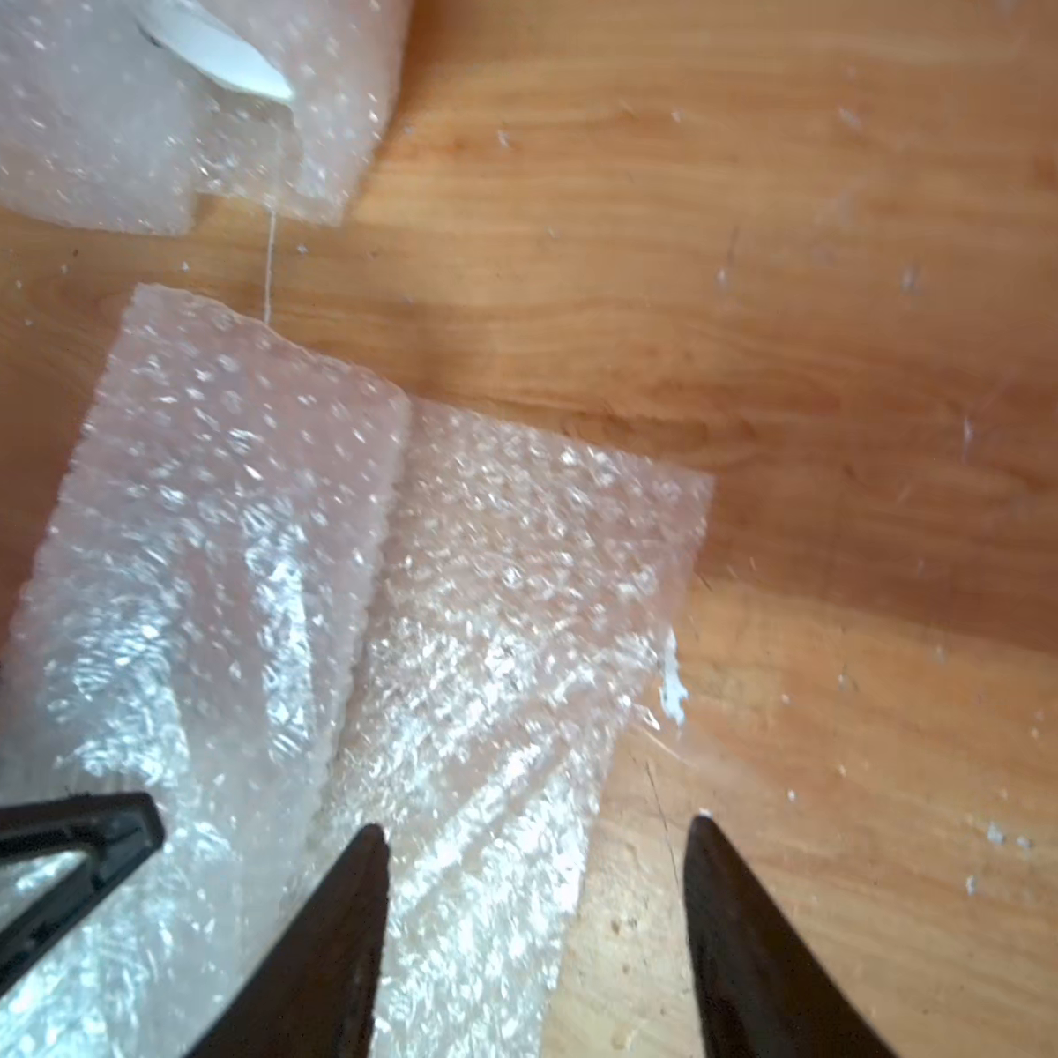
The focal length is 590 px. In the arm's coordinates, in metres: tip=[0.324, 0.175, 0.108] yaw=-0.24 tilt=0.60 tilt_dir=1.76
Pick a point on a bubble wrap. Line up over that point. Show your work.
Bubble wrap: pixel (49, 108)
Where the gripper would land: (624, 714)
Offset right in the picture: about -0.175 m
Offset up in the picture: about 0.178 m
Picture right, in the arm's axes = (cos(yaw), sin(yaw)) = (cos(-0.24), sin(-0.24)) = (0.971, -0.238)
Picture up, in the arm's axes = (-sin(yaw), cos(yaw)) = (0.238, 0.971)
Move = offset right * picture right + offset up * picture up = -0.175 * (0.971, -0.238) + 0.178 * (0.238, 0.971) = (-0.128, 0.214) m
Target = tip + move = (0.324, 0.175) + (-0.128, 0.214) = (0.196, 0.389) m
Length of the move = sqrt((-0.128)^2 + 0.214^2) = 0.249 m
Already lined up (within 0.02 m)? 0.249 >= 0.02, so no
